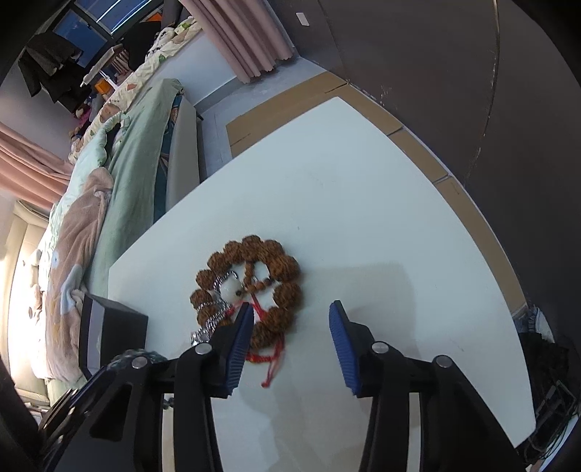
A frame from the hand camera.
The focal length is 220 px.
Point to the table. Don't guess: give missing if it isn't shown. (x=363, y=203)
